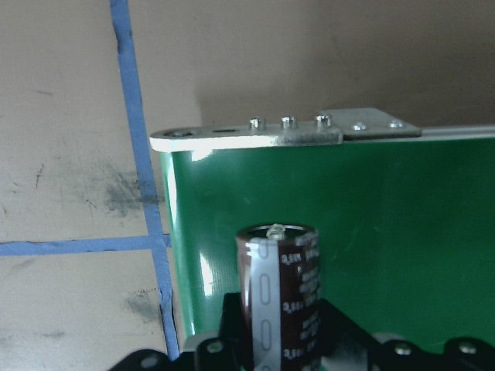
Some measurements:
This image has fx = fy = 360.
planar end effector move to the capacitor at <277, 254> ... 0.003 m to the left, 0.040 m up.
